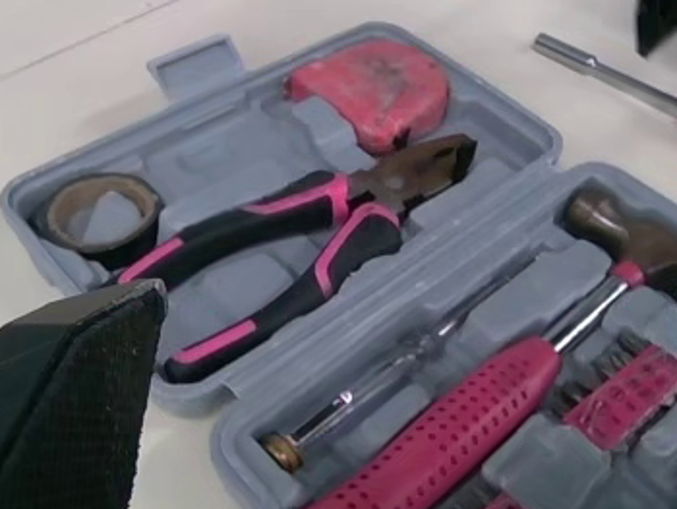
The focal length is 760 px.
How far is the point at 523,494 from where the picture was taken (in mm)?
214

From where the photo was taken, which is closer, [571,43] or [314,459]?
[314,459]

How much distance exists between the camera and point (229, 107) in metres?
0.326

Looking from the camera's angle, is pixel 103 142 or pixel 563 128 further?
pixel 563 128

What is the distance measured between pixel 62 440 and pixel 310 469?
162 mm

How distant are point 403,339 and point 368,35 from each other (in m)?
0.168

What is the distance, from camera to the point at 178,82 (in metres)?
0.322

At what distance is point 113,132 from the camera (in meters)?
0.330

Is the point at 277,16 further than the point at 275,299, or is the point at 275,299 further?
the point at 277,16

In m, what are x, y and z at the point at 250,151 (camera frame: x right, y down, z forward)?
(-0.036, -0.042, 0.315)

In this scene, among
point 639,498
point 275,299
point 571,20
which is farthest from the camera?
point 571,20

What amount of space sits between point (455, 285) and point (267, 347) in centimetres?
7.0

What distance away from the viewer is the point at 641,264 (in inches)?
10.83

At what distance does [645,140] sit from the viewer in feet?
1.150

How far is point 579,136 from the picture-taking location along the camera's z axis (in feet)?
1.147

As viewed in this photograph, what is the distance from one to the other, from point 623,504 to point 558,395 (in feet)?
0.127

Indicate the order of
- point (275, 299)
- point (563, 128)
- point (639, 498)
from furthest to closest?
point (563, 128) > point (275, 299) > point (639, 498)

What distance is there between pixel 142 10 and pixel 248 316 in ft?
0.709

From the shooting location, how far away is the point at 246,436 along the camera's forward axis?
0.727 feet

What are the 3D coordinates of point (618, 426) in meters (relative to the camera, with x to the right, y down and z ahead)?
(0.085, 0.052, 0.231)

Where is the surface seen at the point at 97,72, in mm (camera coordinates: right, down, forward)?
(-112, -85, 357)

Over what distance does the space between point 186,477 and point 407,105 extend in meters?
0.177

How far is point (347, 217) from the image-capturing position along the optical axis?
0.947 feet
